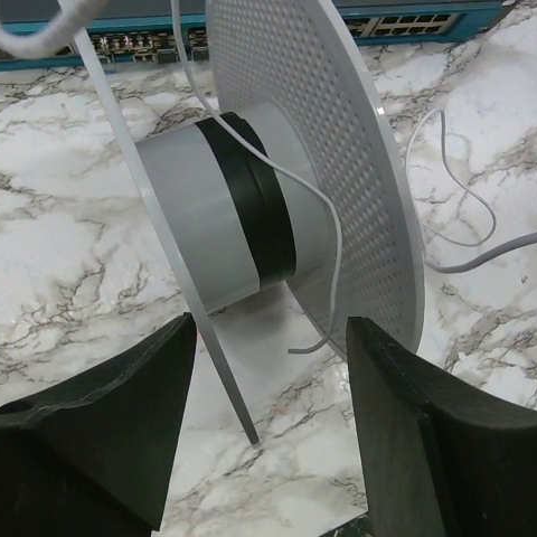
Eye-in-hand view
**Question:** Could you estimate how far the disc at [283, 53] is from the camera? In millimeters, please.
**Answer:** 151 mm from the camera.

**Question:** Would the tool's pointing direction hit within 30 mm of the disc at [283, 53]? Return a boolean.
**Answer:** False

